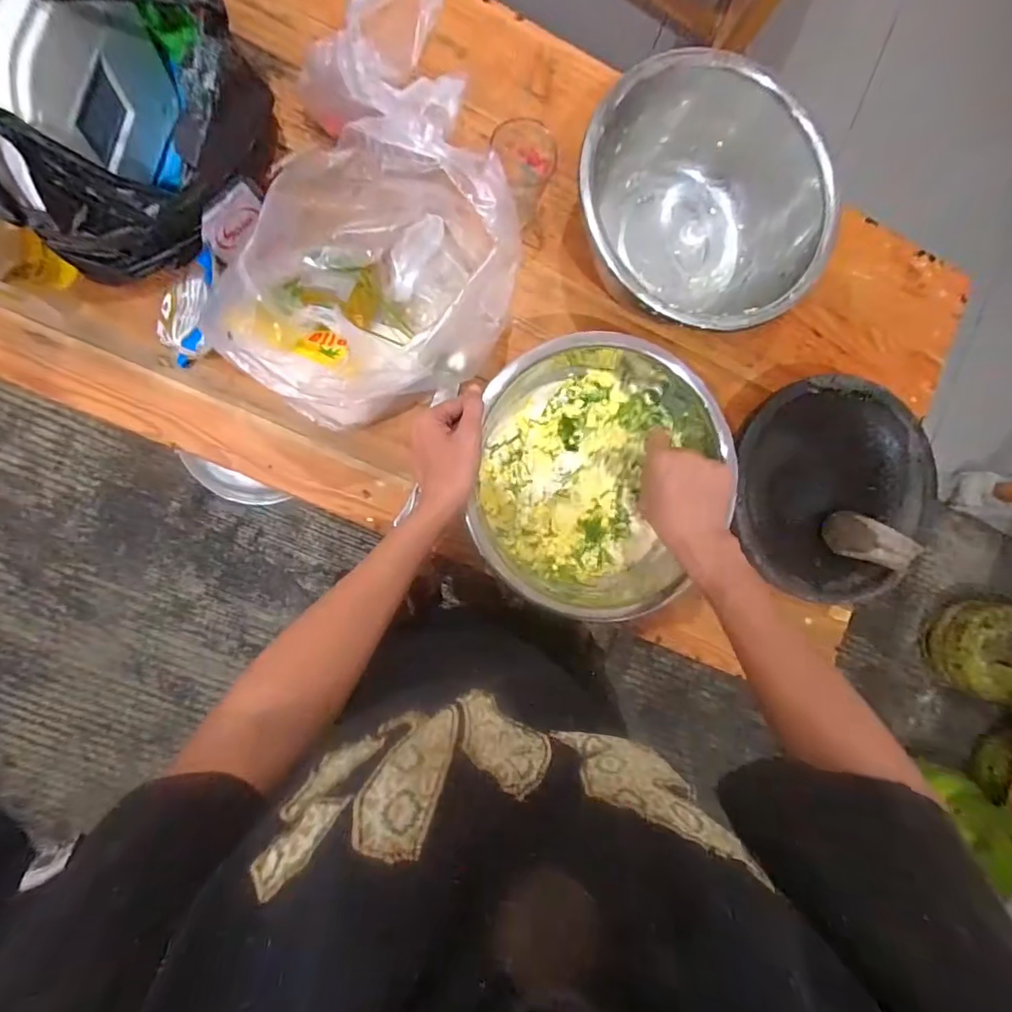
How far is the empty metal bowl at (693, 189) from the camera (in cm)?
56.8
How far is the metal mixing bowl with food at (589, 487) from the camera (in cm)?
54.8
